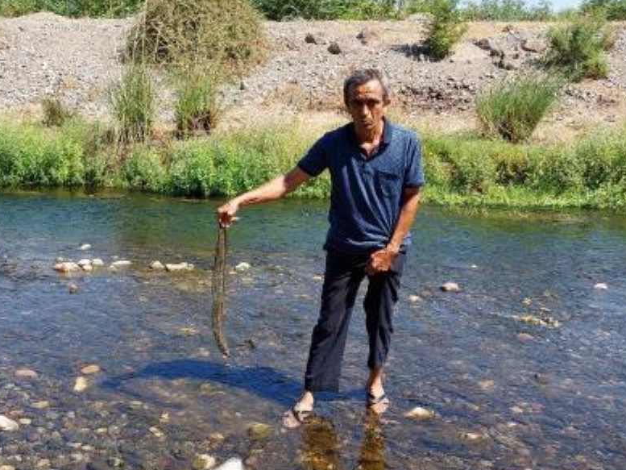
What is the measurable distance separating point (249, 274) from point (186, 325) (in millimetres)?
2086

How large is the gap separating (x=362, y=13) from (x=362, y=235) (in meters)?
28.2

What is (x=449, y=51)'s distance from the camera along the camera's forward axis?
24.2 metres

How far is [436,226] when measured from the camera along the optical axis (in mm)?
12706

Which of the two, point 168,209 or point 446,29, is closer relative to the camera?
point 168,209

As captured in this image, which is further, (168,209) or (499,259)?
(168,209)

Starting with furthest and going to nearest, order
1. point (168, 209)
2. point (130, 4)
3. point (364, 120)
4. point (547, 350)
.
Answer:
point (130, 4) → point (168, 209) → point (547, 350) → point (364, 120)

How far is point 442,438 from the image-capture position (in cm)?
529

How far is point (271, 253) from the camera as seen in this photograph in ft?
35.0

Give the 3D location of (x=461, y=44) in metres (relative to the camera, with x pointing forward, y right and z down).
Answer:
(24.85, 4.75, -6.12)

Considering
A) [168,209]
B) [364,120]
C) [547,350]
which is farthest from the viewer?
[168,209]

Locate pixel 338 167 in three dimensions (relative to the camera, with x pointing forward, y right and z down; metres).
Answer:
(4.95, 0.16, -0.44)

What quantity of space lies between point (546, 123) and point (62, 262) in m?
12.6

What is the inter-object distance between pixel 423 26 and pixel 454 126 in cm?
812

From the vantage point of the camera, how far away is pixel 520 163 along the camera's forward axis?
50.6 feet

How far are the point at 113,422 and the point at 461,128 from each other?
48.6 feet

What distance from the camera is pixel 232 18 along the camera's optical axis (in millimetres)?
24285

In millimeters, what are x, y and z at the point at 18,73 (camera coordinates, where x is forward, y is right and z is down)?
(23523, -9378, -5133)

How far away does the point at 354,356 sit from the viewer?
673 cm

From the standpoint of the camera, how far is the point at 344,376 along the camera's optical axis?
6.28 m

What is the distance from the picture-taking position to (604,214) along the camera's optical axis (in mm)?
14126

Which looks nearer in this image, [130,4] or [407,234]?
[407,234]

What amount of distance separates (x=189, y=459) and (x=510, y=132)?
529 inches
